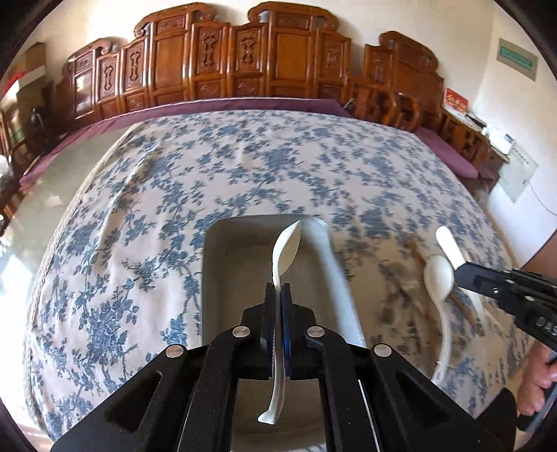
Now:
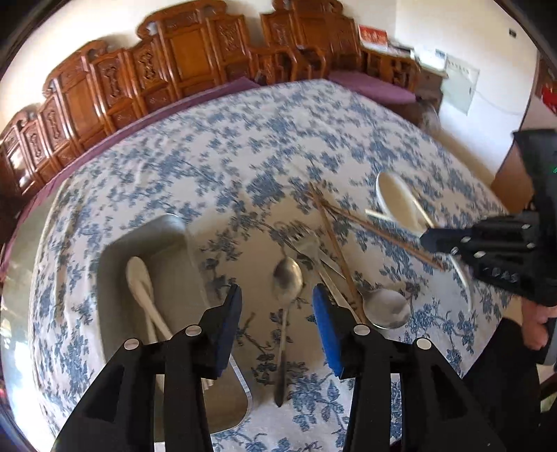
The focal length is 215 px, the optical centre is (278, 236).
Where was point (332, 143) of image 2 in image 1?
[423, 202]
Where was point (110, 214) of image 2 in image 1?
[202, 181]
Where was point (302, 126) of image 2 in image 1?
[400, 176]
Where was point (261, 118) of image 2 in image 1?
[366, 152]
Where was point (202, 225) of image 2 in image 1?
hidden
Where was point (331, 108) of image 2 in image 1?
[421, 166]
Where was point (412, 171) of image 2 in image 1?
[475, 250]
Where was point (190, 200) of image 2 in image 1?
[304, 205]
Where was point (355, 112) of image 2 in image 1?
[439, 177]
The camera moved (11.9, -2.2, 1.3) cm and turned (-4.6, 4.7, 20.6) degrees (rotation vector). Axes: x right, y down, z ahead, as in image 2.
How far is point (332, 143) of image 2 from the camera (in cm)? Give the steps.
Match in image 1: (423, 202)
Lens distortion: too large to triangulate
Depth ≈ 34.9 cm
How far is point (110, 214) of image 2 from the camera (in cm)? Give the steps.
Match in image 1: (202, 181)
Lens distortion: too large to triangulate
Depth ≈ 29.2 cm
